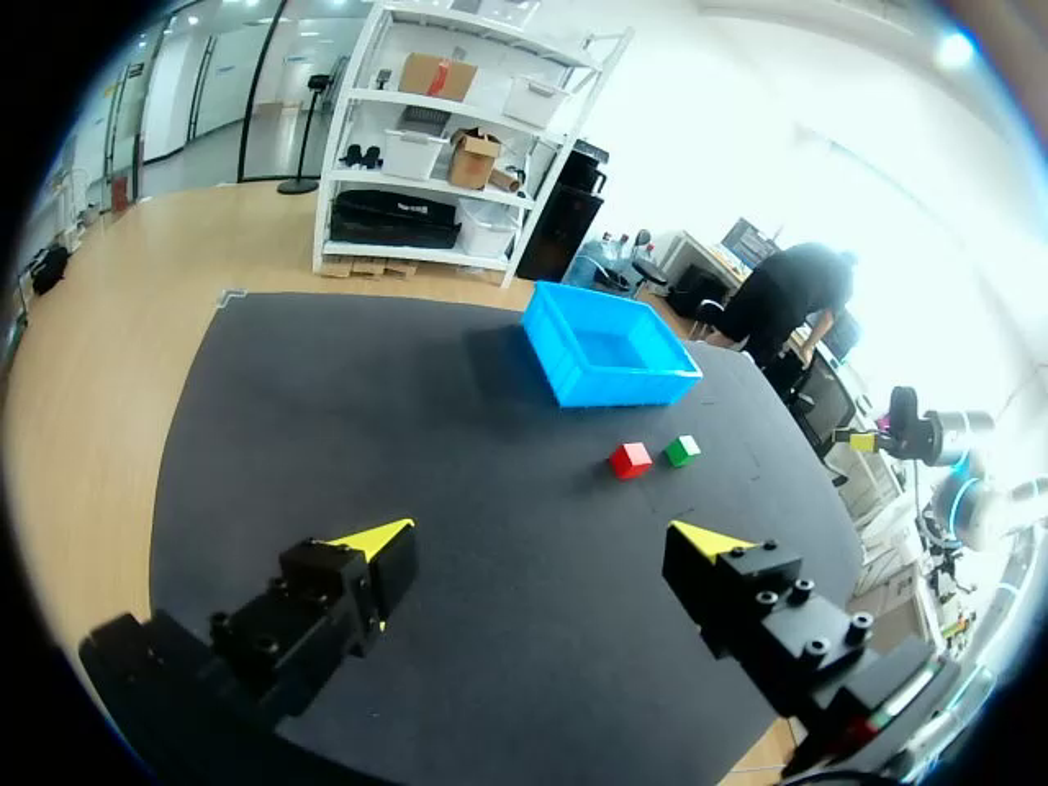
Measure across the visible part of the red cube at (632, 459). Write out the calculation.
Real span ≈ 4.6 cm
Edges: (610, 467), (649, 454)
Apparent span = √((649 - 610)² + (467 - 454)²) = 41 px
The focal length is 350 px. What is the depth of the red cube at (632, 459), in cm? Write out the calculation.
Distance = focal length × real span / apparent span = 350 × 4.6 / 41 = 39.3 cm
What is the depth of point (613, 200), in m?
2.060
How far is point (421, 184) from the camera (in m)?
1.298
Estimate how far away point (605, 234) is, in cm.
216.0
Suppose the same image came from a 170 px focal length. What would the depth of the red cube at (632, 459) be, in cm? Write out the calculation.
Distance = focal length × real span / apparent span = 170 × 4.6 / 41 = 19.1 cm
